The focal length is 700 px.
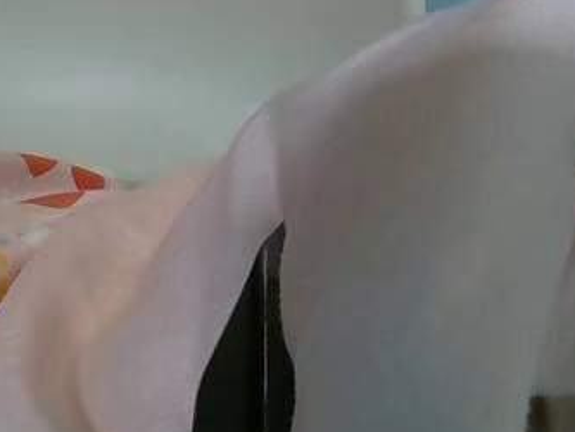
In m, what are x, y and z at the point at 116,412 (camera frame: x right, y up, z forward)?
(-0.028, -0.031, 0.116)

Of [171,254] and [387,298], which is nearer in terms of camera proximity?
[387,298]

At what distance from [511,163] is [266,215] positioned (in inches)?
2.08

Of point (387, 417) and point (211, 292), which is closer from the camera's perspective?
point (387, 417)

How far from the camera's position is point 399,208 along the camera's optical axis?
63mm

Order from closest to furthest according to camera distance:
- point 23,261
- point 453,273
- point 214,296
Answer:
point 453,273 < point 214,296 < point 23,261

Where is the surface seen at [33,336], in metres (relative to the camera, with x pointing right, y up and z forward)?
(-0.048, -0.022, 0.134)

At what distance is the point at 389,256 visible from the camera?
6.2 centimetres

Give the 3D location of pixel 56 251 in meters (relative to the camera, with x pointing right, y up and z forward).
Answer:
(-0.051, -0.008, 0.153)

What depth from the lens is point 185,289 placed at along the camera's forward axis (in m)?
0.115

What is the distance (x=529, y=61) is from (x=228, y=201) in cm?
6.1

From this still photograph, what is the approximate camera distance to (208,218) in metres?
0.117

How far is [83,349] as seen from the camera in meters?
0.131

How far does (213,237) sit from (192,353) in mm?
18

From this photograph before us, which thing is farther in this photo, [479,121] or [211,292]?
[211,292]

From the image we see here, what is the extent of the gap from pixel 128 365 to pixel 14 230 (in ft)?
0.304

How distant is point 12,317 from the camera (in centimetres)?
13.7

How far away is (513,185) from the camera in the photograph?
0.203 ft

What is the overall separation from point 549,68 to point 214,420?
4.7 centimetres

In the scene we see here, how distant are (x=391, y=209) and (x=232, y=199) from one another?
5.4cm

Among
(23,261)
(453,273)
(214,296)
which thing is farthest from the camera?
(23,261)

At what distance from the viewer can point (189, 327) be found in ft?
0.368

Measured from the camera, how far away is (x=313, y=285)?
0.070 meters
